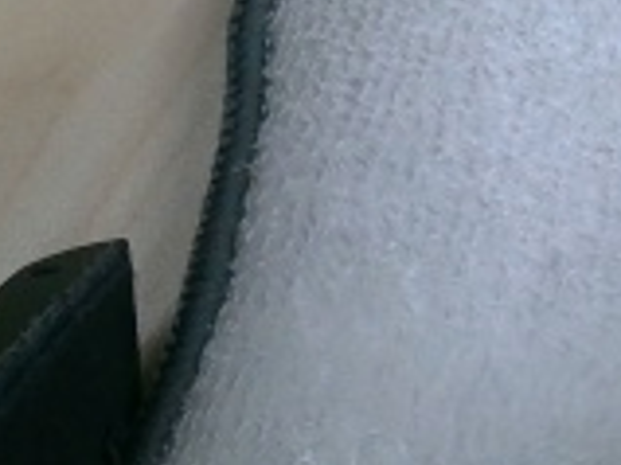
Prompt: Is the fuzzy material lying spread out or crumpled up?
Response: It is spread out, with no visible folds or crumples.

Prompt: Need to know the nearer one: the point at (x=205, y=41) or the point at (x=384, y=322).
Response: the point at (x=384, y=322)

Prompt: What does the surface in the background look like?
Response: It is a smooth, pale beige surface that looks like light wood.

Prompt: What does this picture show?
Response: It is a blurry close-up of a pale grey, fuzzy fabric item with a dark stitched edge, with a black gripper finger at the lower left.

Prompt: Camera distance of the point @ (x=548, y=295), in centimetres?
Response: 9.3 cm

